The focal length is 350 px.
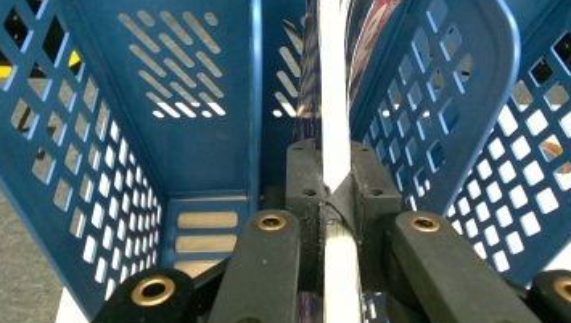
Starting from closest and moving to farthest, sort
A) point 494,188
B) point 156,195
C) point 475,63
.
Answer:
point 475,63
point 494,188
point 156,195

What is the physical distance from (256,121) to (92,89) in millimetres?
124

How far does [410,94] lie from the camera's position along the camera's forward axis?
0.181 meters

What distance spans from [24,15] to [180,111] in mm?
119

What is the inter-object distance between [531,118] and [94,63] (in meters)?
0.251

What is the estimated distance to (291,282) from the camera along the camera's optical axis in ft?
0.190

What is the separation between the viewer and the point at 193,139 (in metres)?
0.272

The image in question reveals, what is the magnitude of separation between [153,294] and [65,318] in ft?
1.010

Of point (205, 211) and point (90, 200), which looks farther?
point (205, 211)

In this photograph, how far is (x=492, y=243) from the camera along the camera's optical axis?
0.242m

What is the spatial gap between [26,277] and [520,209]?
1086 mm

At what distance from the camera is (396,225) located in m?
0.073

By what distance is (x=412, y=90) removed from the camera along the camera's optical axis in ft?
0.590

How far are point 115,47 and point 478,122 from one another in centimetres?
18.3

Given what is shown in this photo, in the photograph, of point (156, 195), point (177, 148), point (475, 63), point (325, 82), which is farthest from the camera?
point (156, 195)

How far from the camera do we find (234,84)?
0.223 m

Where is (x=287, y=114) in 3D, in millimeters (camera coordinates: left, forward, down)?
(-1, 255, -34)

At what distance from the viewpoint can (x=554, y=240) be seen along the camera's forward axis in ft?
0.619

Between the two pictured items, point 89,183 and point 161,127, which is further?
point 161,127

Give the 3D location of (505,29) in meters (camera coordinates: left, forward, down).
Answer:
(-0.072, 0.110, -0.043)

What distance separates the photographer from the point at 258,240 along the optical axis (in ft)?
0.226

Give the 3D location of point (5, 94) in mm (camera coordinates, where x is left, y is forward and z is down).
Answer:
(92, 117, -22)
